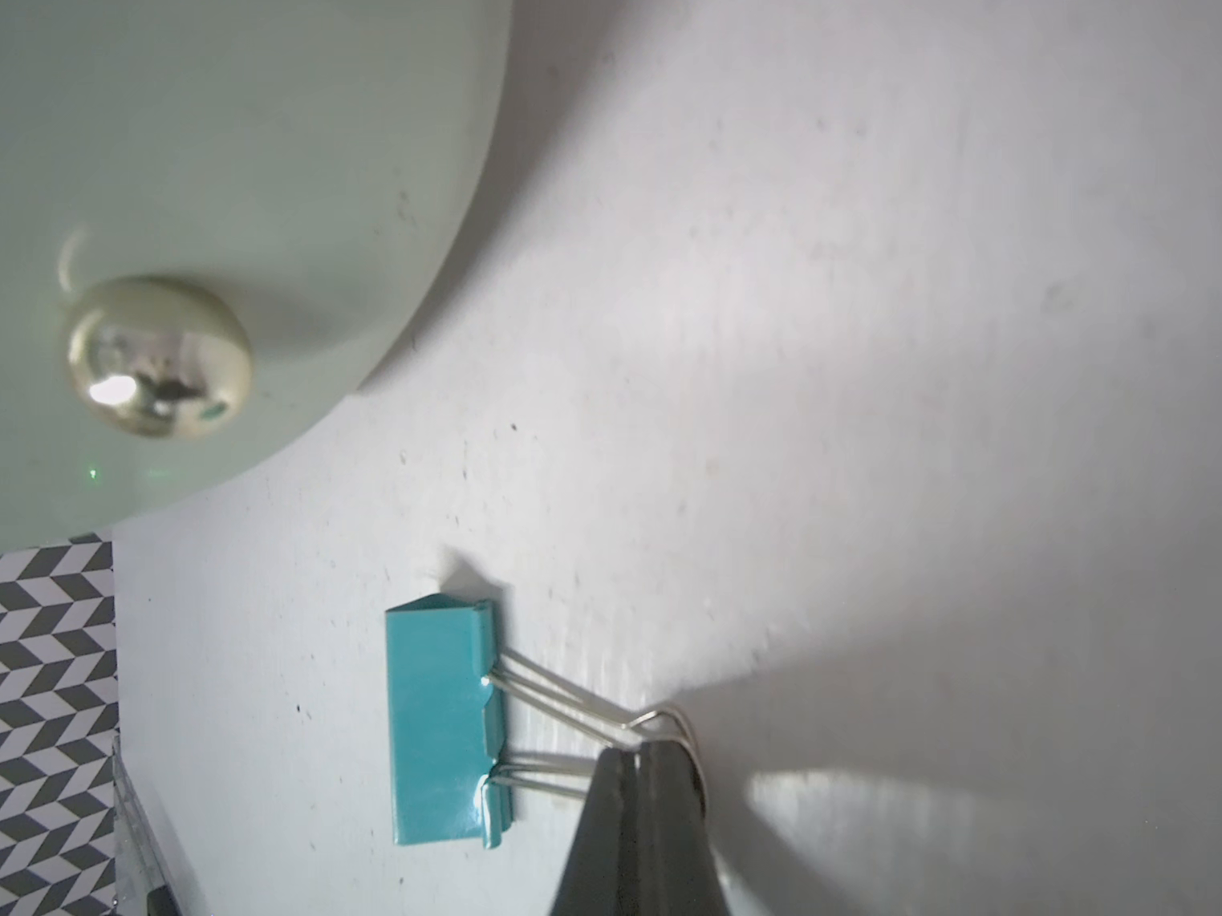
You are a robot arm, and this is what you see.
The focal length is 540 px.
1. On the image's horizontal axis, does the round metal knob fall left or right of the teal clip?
left
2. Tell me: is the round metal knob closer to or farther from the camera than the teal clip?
closer
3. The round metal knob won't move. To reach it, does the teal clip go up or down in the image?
up
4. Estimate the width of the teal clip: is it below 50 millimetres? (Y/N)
Y
